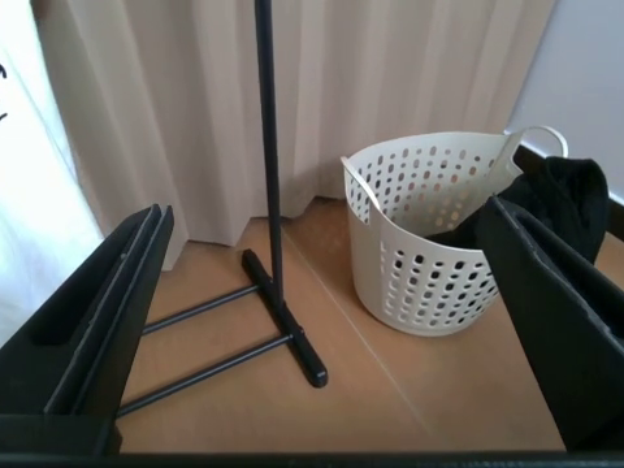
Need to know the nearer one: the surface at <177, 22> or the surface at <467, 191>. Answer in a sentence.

Weighing the surface at <177, 22> against the surface at <467, 191> for camera distance, the nearer is the surface at <177, 22>.

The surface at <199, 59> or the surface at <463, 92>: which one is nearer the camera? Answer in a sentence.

Of the surface at <199, 59> and the surface at <463, 92>, the lower depth value goes to the surface at <199, 59>.

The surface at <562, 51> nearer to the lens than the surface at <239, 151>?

no

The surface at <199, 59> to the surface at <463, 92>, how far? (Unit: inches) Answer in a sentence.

From the surface at <199, 59> to the surface at <463, 92> it is 31.5in.

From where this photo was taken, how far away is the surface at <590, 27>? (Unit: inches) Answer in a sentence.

In camera coordinates, the surface at <590, 27> has a depth of 43.7in.

